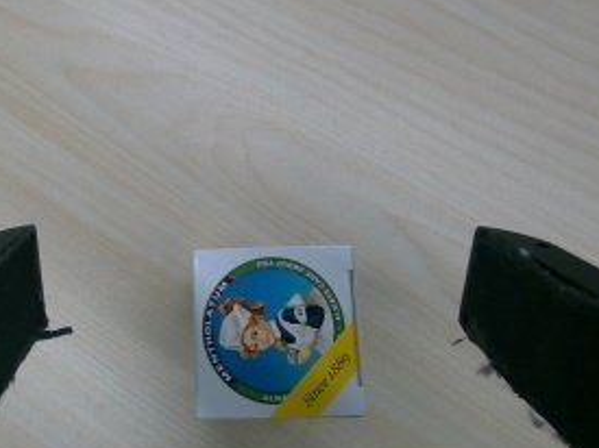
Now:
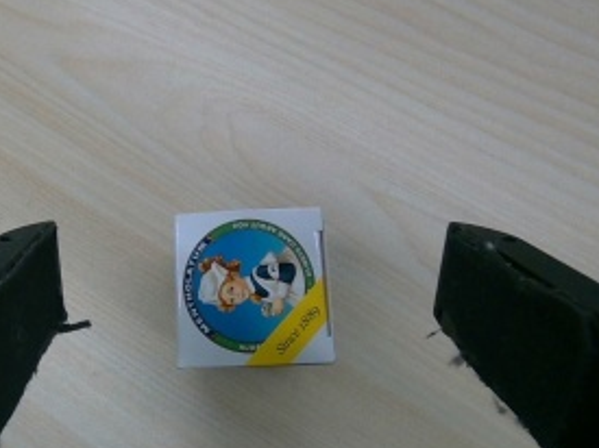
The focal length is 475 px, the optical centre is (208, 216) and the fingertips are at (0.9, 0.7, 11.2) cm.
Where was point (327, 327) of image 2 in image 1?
[358, 376]
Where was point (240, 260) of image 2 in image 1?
[264, 302]
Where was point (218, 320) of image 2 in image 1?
[241, 368]
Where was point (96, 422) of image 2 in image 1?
out of view
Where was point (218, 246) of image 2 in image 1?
[241, 286]
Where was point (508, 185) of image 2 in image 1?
[535, 212]
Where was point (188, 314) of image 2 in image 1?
[208, 359]
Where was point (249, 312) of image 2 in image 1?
[274, 359]
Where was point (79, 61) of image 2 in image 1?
[86, 72]
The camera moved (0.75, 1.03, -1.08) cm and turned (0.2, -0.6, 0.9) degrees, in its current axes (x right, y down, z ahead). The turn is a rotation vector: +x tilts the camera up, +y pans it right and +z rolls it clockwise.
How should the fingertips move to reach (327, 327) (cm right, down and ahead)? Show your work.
Same point in image 1: (358, 376)
Lens distortion: small
Corrected for the turn = (358, 376) rotated by (-0.2, 0.6, -0.9) degrees = (366, 376)
Shift in y = 376 - 327 = 49 px
Pixels from centre = 376 - 216 = 160 px
Depth = (focal length * move down - pixels from centre * move ahead) / shift = (475 * 1.03 - 160 * (-1.08)) / 49 = (489.25 - (-172.8)) / 49 = 662.05 / 49 = 13.5 cm
Right of the camera = (x - centre x) * depth / focal length = (327 - 208) * 13.5 / 475 = 3.4 cm
Down from the camera = (y - centre y) * depth / focal length = (327 - 216) * 13.5 / 475 = 3.2 cm
From the fingertips = (right, down, depth) - fingertips = (3.4, 3.2, 13.5) - (0.9, 0.7, 11.2) = (2.5, 2.5, 2.3) cm
Between the fingers? no
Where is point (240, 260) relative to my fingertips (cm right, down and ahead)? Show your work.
Same point in image 1: (264, 302)
Lens distortion: small
Corrected for the turn = (264, 302) rotated by (-0.2, 0.6, -0.9) degrees = (270, 303)
Shift in y = 303 - 260 = 43 px
Pixels from centre = 303 - 216 = 87 px
Depth = (focal length * move down - pixels from centre * move ahead) / shift = (475 * 1.03 - 87 * (-1.08)) / 43 = (489.25 - (-93.96)) / 43 = 583.21 / 43 = 13.6 cm
Right of the camera = (x - centre x) * depth / focal length = (240 - 208) * 13.6 / 475 = 0.9 cm
Down from the camera = (y - centre y) * depth / focal length = (260 - 216) * 13.6 / 475 = 1.3 cm
From the fingertips = (right, down, depth) - fingertips = (0.9, 1.3, 13.6) - (0.9, 0.7, 11.2) = (0.0, 0.6, 2.4) cm
Between the fingers? no
